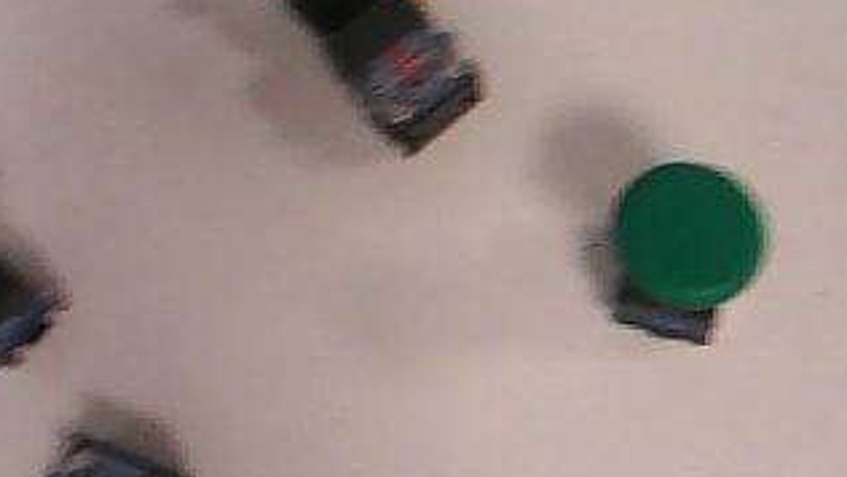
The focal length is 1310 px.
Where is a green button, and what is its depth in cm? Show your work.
Location: (687, 226)
Opposite edges: (615, 237), (765, 237)
Apparent size = 765 - 615 = 150 px
Real size ≈ 3.7 cm
Depth = focal length · real size / apparent size = 1310 · 3.7 / 150 = 32.3 cm
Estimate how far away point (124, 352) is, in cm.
42.5
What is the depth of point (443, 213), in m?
0.419
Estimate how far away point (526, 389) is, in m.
0.405
